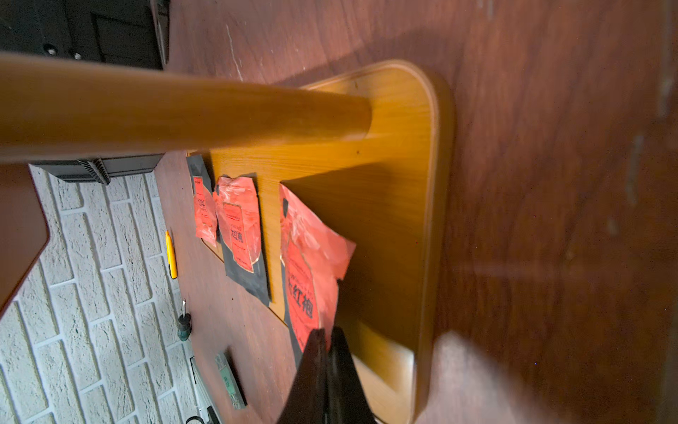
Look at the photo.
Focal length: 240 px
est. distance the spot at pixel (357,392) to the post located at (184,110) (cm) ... 8
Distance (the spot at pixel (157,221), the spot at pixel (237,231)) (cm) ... 68
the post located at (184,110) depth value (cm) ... 5
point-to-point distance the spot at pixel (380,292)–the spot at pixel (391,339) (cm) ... 2
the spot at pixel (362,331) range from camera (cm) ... 10
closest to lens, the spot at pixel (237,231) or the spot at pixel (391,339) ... spot at pixel (391,339)
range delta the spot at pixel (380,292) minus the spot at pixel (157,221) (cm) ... -61
